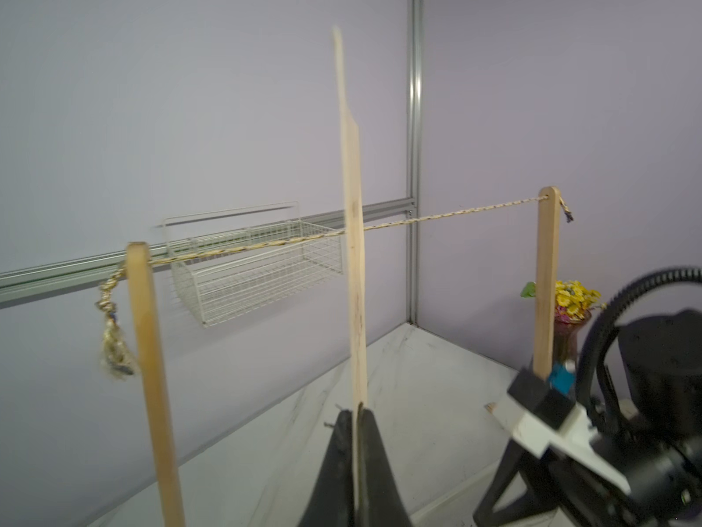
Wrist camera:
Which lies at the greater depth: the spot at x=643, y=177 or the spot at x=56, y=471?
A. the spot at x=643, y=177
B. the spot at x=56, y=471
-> A
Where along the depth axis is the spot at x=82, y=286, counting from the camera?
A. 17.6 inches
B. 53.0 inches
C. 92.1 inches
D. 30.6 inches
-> A
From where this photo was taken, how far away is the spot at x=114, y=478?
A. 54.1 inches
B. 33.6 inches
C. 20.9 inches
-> C
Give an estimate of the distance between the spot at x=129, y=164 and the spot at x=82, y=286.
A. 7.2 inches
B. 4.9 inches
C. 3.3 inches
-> A
